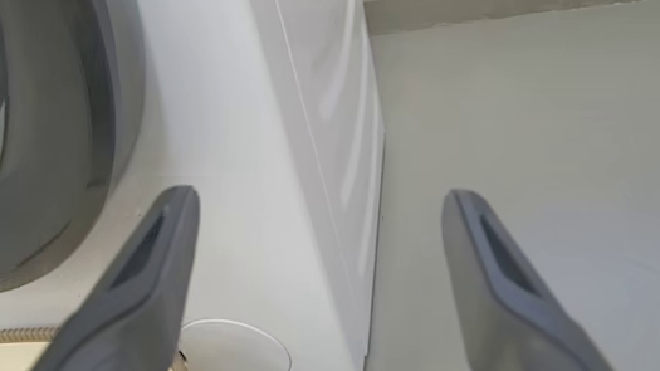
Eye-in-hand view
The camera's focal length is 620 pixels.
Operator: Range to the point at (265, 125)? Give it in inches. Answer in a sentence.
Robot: From the viewpoint of this photo, the point at (265, 125) is 14.4 in away.
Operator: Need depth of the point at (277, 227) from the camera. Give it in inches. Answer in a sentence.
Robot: The range from the camera to the point at (277, 227) is 16.6 in.
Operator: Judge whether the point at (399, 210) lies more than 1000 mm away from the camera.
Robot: no
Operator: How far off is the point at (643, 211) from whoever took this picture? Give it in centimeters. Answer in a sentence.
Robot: From where the picture was taken, the point at (643, 211) is about 64.6 cm away.
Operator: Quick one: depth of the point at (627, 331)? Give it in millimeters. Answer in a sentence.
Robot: Seen from the camera, the point at (627, 331) lies at a depth of 546 mm.
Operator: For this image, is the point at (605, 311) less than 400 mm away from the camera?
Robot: no
